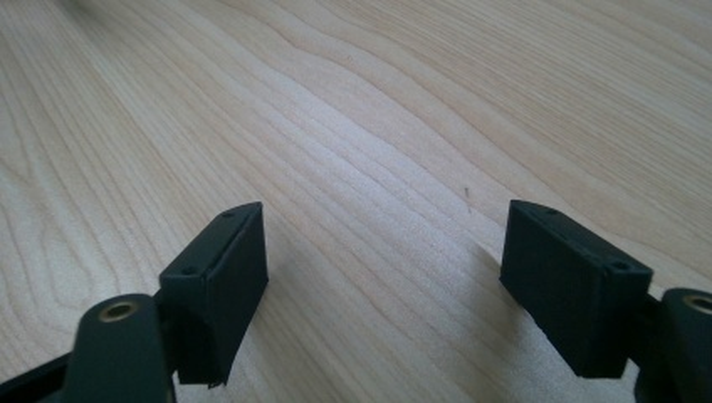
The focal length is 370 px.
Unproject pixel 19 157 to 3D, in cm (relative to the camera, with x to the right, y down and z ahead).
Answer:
(-11.6, -1.5, 12.6)

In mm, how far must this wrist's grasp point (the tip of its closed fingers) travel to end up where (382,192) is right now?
12

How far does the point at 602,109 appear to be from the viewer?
137 mm

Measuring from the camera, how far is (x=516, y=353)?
0.10 m

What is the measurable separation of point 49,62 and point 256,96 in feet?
0.30

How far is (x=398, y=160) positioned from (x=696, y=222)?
9.5 centimetres

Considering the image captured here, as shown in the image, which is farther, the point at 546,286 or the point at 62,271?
the point at 62,271

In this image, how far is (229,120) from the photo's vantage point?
13.5 cm

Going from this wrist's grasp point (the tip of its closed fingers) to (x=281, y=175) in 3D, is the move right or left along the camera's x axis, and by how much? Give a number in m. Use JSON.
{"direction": "left", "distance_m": 0.034}

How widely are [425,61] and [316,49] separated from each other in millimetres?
46

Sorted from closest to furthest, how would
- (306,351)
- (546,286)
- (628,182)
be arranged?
(546,286)
(306,351)
(628,182)

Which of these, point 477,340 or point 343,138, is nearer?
point 477,340

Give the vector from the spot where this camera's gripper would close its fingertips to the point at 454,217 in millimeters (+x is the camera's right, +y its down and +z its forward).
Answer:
(22, -1, 2)

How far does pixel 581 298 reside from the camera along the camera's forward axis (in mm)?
65

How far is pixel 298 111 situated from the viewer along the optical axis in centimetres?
13.7

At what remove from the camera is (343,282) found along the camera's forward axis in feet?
0.34

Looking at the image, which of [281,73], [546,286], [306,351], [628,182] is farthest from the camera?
[281,73]

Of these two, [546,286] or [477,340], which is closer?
[546,286]

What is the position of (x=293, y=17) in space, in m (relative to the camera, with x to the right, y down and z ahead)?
(-0.028, -0.084, 0.166)

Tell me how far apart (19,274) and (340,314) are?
0.307ft

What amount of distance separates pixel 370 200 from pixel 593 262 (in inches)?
2.64

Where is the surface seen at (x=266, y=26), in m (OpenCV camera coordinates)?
(-0.040, -0.078, 0.162)

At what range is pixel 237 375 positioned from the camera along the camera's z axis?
92 millimetres

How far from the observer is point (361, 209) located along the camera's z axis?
11.6 cm

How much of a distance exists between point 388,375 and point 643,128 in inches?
5.01

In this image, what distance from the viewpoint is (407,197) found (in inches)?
4.67

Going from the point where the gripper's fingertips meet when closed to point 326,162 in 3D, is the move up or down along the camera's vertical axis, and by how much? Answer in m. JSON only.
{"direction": "up", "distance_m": 0.020}
